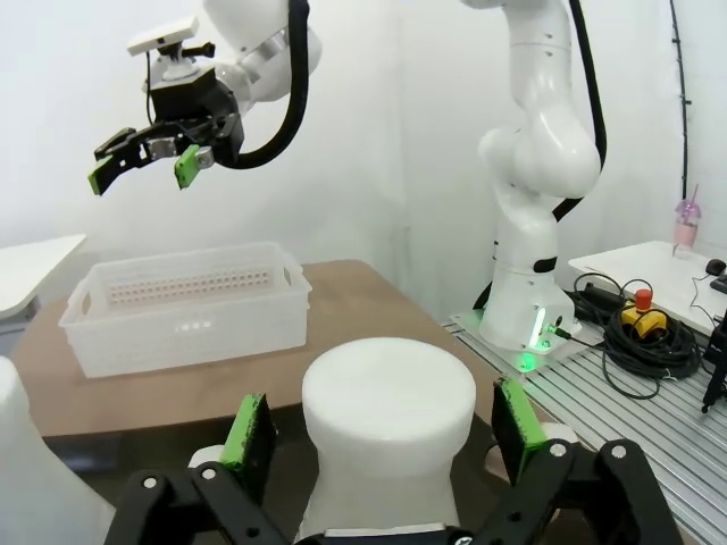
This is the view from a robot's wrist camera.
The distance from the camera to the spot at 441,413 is 11.2 cm.
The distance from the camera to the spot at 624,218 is 200.2 cm.
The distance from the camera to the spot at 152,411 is 34.0 cm.
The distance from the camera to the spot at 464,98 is 153.5 cm.
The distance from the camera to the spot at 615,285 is 89.1 cm.
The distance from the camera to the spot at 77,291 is 42.1 cm.
